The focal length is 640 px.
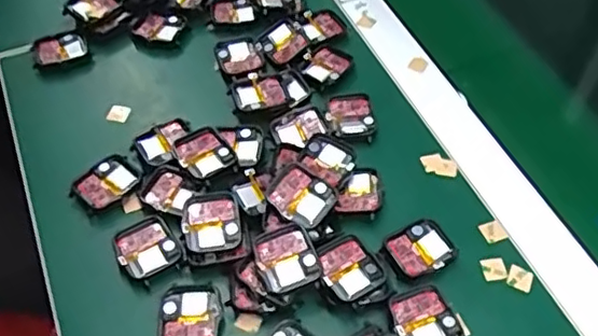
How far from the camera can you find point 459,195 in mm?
465

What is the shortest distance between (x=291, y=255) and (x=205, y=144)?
11.8cm

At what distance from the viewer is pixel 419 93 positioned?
1.732 feet

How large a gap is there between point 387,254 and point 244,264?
0.097 m

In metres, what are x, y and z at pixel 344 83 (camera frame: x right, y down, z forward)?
(0.037, -0.069, 0.519)

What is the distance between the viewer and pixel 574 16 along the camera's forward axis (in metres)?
0.885

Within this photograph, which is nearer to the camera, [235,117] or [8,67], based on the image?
[235,117]

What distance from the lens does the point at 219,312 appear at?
0.395 m

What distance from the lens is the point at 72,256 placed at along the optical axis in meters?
0.438

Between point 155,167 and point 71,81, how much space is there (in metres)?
0.138

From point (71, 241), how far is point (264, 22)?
249 millimetres

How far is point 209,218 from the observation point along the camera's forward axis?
432 millimetres

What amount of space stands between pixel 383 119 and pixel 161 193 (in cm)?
17.8

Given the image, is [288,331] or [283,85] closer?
[288,331]

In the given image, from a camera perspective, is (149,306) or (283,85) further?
(283,85)

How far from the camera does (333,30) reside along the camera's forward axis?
1.846ft

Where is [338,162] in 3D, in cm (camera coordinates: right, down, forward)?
(2.9, -0.4, 46.4)

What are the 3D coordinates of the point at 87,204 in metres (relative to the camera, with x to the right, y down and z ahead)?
(-0.148, 0.025, 0.453)

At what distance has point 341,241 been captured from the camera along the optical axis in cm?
42.1

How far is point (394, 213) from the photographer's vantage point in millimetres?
443

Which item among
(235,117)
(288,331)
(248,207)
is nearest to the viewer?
(288,331)

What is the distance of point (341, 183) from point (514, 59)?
195 mm

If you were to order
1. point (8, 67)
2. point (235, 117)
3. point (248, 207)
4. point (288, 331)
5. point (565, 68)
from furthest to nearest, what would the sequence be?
point (565, 68) → point (8, 67) → point (235, 117) → point (248, 207) → point (288, 331)
